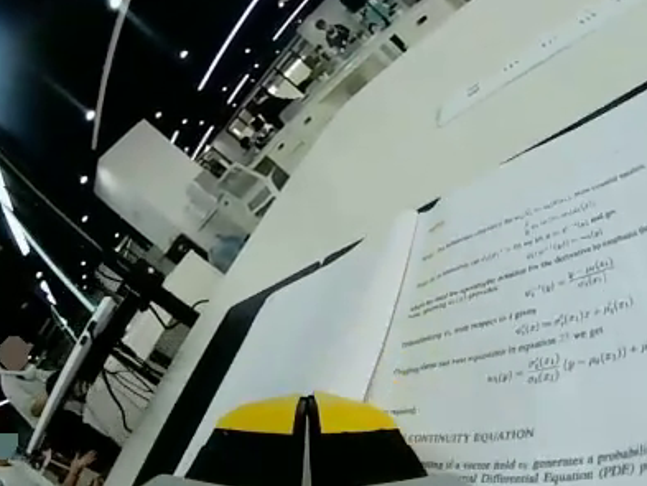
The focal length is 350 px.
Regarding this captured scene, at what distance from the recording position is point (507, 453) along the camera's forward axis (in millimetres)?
68

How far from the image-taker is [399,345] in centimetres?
13.4

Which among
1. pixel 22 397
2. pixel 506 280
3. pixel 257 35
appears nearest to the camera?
pixel 506 280

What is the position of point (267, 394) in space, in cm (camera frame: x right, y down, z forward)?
(-3.3, 9.2, 19.5)

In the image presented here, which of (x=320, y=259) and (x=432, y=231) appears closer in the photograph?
(x=432, y=231)

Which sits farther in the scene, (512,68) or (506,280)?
(512,68)

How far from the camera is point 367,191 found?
31.4cm

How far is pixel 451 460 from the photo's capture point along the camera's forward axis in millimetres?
79

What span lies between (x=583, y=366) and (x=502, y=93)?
22.1 cm

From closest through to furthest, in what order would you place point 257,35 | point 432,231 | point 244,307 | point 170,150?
point 432,231 < point 244,307 < point 170,150 < point 257,35

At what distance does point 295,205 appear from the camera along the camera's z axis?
51.9 cm

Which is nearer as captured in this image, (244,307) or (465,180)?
(465,180)

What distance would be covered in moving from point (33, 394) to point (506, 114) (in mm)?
2195

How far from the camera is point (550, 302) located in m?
0.09

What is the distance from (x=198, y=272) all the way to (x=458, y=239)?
197.9 centimetres

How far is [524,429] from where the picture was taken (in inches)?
2.73

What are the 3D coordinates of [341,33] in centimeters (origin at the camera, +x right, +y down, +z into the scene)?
(33.5, -332.4, 482.8)

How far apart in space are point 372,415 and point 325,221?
0.27 metres

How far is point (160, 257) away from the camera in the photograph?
4594 mm

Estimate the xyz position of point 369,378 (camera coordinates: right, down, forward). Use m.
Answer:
(0.019, 0.055, 0.134)

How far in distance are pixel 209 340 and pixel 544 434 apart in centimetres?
39.1

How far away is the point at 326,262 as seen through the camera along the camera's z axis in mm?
272

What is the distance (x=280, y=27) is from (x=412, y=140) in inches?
232.67
